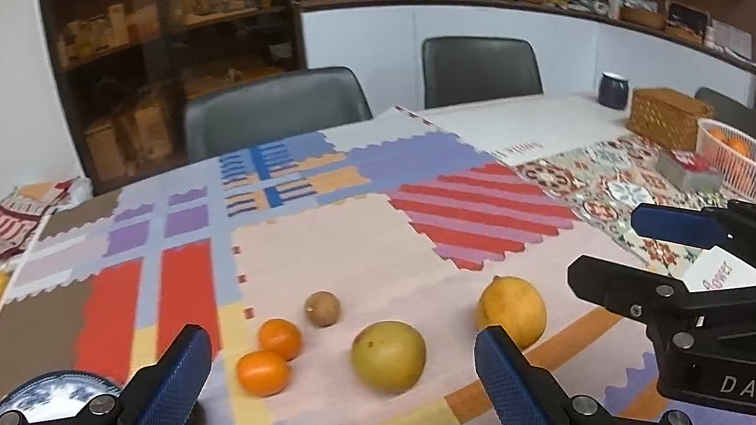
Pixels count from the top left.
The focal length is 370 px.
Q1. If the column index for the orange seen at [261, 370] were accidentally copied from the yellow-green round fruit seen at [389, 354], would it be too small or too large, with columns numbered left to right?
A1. Too large.

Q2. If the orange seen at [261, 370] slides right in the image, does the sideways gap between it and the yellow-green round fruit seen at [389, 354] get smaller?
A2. Yes.

